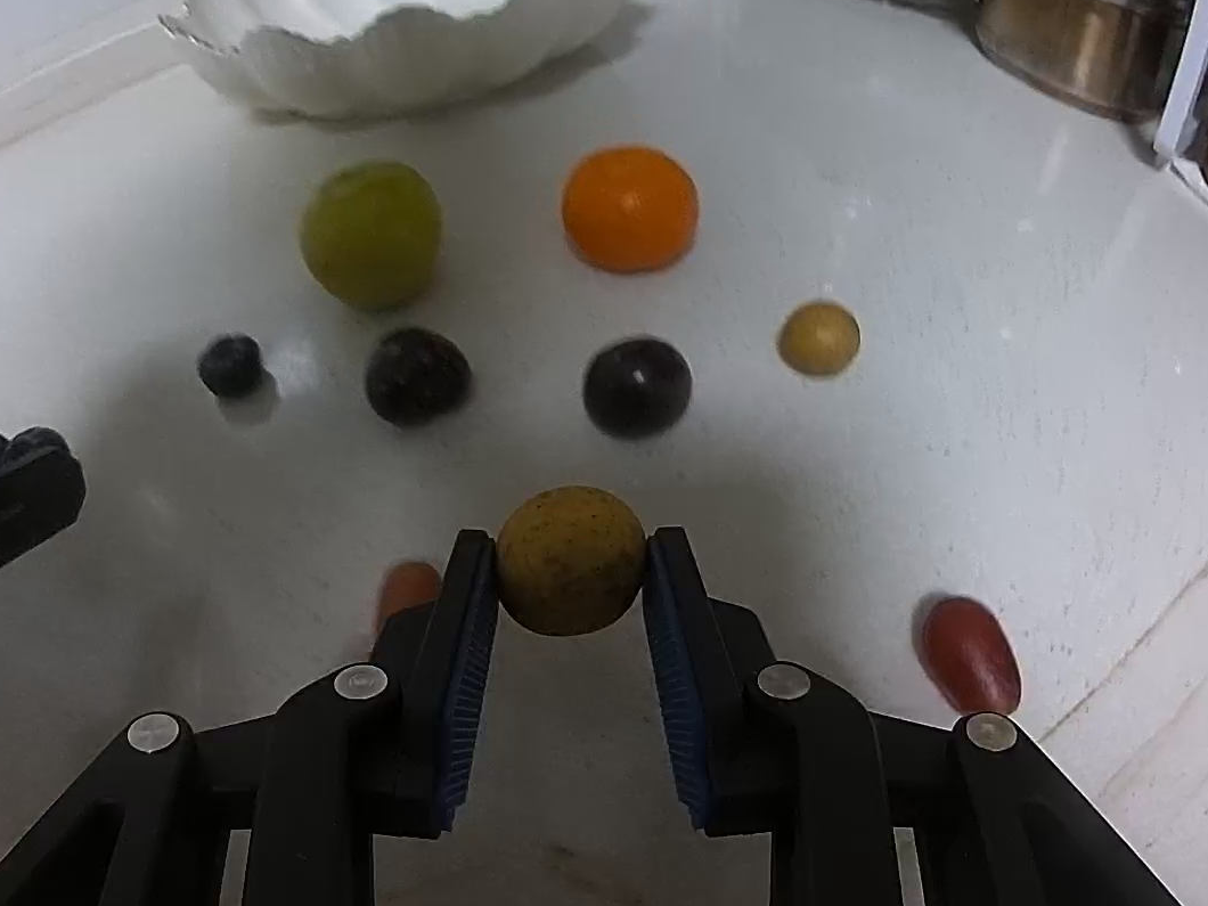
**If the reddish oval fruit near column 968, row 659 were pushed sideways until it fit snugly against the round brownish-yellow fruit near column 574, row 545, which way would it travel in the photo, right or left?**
left

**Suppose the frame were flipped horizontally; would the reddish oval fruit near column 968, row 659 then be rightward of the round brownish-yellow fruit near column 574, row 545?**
no

